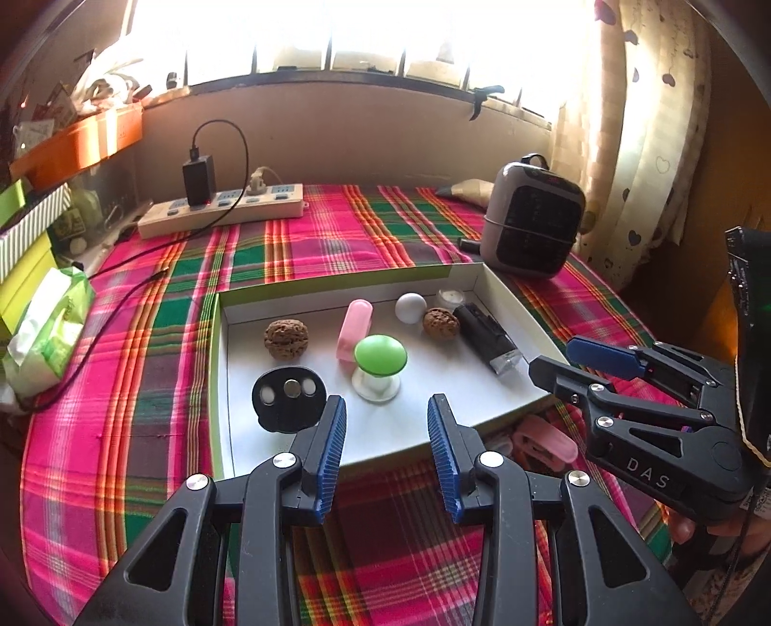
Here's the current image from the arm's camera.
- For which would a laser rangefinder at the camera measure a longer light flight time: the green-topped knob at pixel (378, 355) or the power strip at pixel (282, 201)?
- the power strip
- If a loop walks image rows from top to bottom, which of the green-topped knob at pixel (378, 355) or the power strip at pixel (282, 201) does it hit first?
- the power strip
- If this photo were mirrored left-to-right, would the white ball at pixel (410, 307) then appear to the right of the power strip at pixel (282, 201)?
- no
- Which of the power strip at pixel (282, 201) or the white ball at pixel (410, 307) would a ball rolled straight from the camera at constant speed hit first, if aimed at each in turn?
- the white ball
